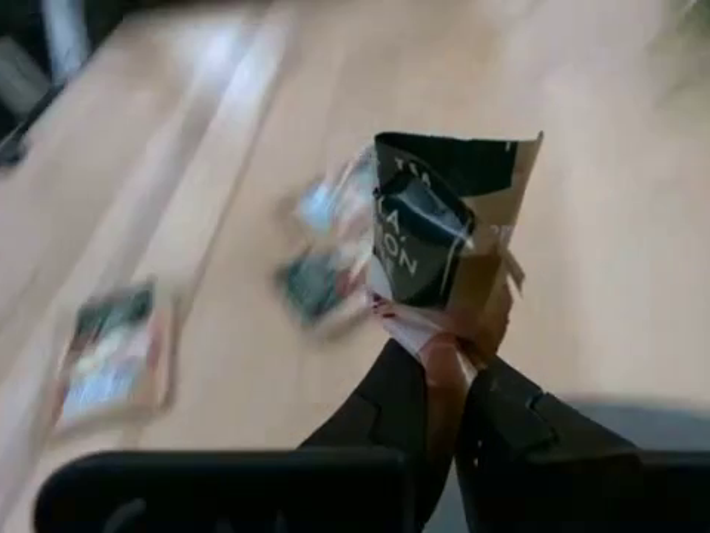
1. In terms of distance to the camera, which is greater: point (404,157) or point (290,188)?
a) point (290,188) b) point (404,157)
a
2. I need to know which is nearer the camera, point (636,230) or the dark-and-white tea sachet at (444,221).
a) point (636,230) b) the dark-and-white tea sachet at (444,221)
b
3. What's the distance from my viewpoint to point (265,393)?
a) 80 centimeters b) 41 centimeters c) 21 centimeters
c
